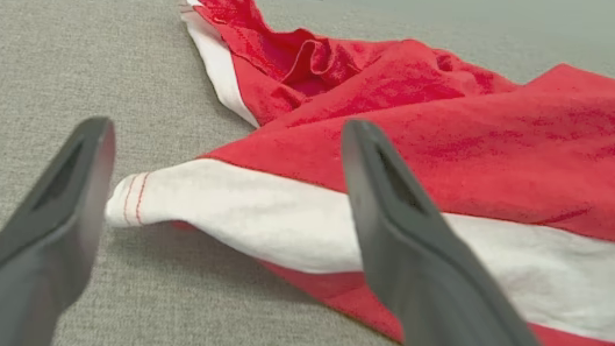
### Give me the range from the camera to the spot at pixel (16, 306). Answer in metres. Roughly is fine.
0.07

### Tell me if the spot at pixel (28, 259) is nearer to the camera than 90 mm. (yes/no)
Yes.

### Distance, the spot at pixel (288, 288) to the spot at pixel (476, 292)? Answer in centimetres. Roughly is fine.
15

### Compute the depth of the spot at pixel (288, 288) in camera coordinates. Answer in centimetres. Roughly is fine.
23

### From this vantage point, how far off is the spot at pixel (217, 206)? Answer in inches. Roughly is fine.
8

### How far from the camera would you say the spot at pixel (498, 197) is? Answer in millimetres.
232

